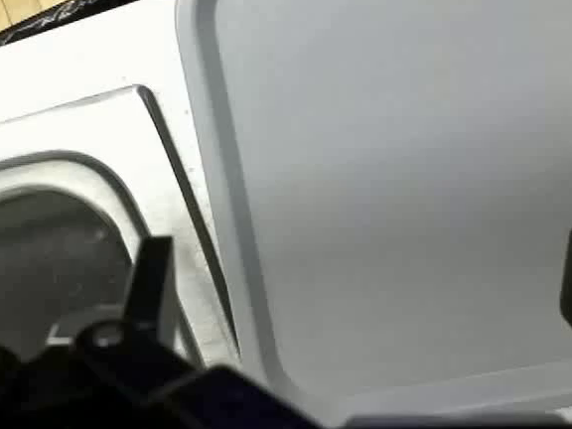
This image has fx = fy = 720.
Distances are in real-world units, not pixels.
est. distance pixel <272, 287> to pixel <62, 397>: 32.5 cm
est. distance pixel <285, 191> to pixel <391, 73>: 8.8 cm
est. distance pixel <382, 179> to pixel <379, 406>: 13.8 cm
